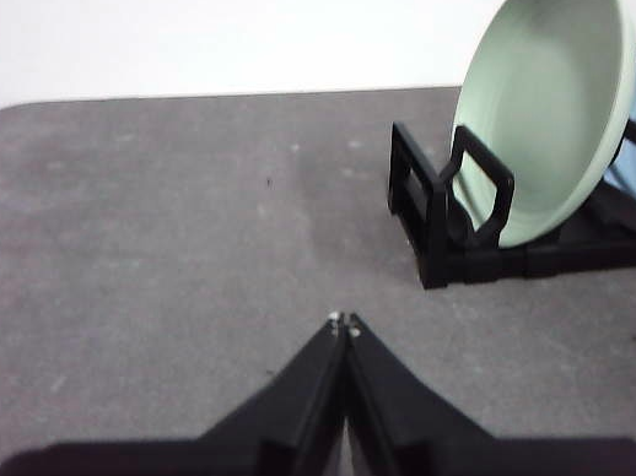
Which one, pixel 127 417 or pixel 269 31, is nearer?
pixel 127 417

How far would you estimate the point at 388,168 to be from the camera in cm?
54.3

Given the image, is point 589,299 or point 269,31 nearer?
point 589,299

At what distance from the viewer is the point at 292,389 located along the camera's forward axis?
0.310 ft

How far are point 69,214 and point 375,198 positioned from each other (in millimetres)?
258

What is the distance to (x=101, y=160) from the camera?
574 mm

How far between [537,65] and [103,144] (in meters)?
0.444

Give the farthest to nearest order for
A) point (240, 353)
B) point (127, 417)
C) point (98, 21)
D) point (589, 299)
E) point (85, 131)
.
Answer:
1. point (98, 21)
2. point (85, 131)
3. point (589, 299)
4. point (240, 353)
5. point (127, 417)

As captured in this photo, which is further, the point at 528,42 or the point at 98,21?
the point at 98,21

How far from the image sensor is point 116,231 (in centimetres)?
45.2

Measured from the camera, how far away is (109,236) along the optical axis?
17.49 inches

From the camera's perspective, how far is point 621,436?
27.1 centimetres

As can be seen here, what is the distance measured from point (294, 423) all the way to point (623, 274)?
370 mm

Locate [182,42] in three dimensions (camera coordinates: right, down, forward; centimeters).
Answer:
(-17.4, -25.2, 72.0)

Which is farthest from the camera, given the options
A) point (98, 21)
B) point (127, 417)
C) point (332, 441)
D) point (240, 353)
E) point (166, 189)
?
point (98, 21)

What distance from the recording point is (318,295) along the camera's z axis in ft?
1.228

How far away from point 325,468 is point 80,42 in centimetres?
73.9

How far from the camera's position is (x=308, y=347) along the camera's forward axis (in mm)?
112

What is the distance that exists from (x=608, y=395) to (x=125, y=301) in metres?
0.294

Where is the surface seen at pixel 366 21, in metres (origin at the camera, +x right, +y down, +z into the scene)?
(0.064, -0.285, 0.723)

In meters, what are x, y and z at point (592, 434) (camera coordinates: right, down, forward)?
(0.135, 0.097, 0.272)

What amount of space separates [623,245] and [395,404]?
35.8cm

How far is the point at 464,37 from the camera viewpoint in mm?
744
